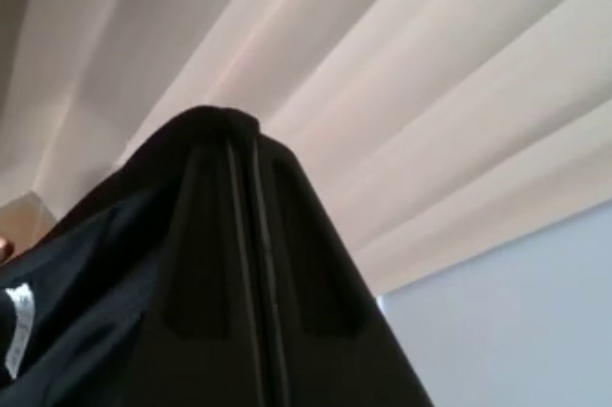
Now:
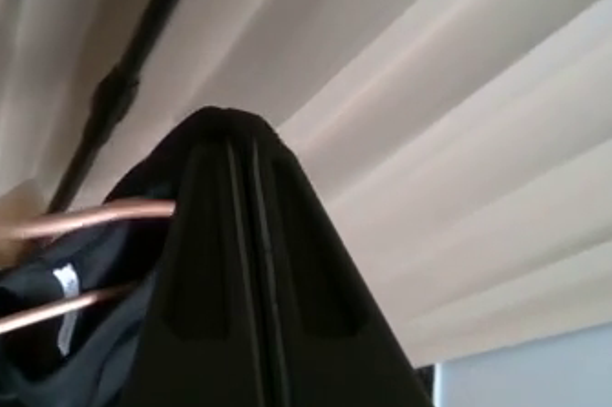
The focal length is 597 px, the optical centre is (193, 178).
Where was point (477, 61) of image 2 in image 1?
out of view
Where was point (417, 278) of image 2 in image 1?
[343, 219]
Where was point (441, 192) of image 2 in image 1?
[347, 132]
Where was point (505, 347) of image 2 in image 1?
[438, 274]
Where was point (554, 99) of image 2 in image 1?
[435, 25]
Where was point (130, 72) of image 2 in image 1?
out of view
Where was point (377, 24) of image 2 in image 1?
out of view
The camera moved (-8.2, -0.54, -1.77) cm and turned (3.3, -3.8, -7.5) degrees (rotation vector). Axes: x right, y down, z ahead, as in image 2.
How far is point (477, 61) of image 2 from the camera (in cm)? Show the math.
Match in image 1: out of view, so can't triangulate
Depth by eye ≈ 68.1 cm
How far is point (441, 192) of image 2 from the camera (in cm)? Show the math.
Match in image 1: (347, 132)
Lens distortion: small
With the camera's turn undone = (347, 132) rotated by (-3.3, 3.8, 7.5) degrees = (392, 189)
Shift in x = 392 - 441 = -49 px
Pixels from centre = 392 - 193 = 199 px
Depth = (focal length * move right - pixels from centre * move ahead) / shift = (597 * (-8.2) - 199 * (-1.77)) / (-49) = (-4895.4 - (-352.23)) / (-49) = -4543.17 / (-49) = 92.7 cm
